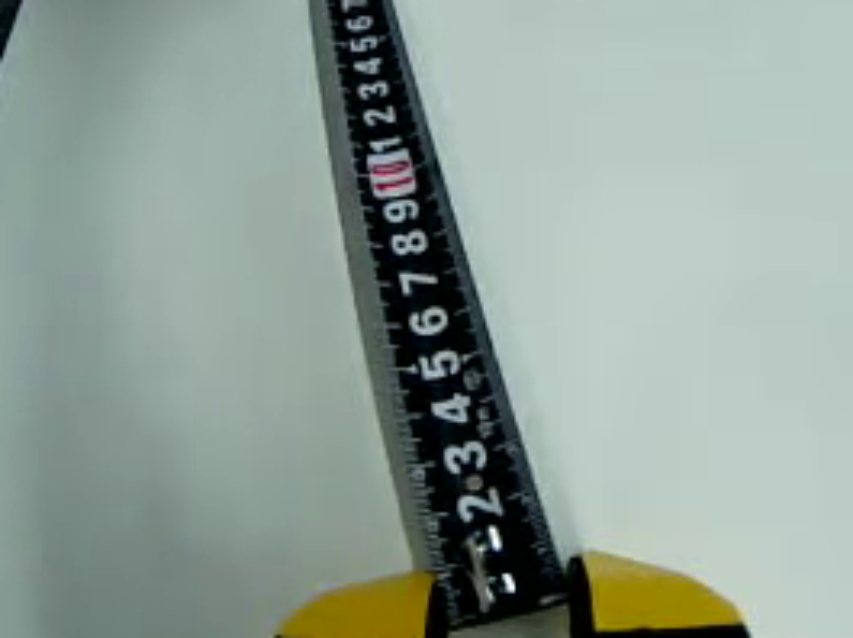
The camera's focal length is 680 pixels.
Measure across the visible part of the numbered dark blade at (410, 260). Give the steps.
Real size: about 2.6 cm
Edge pixels: (357, 277), (461, 246)
Size in the image = sqrt((461 - 357)^2 + (277 - 246)^2) = 109 px
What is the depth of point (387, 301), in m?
0.15
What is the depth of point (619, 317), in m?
0.16
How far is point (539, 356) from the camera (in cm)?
15.3
